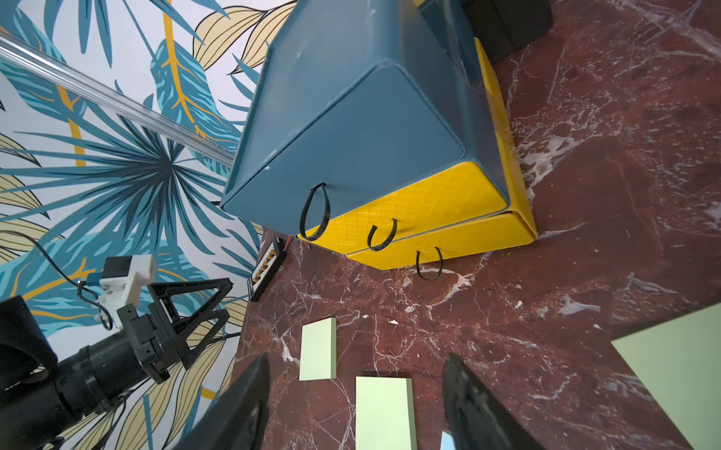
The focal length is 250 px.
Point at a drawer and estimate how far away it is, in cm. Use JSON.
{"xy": [499, 231], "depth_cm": 22.0}
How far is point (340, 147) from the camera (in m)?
0.147
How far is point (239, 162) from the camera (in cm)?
23.1
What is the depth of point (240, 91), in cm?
58.9
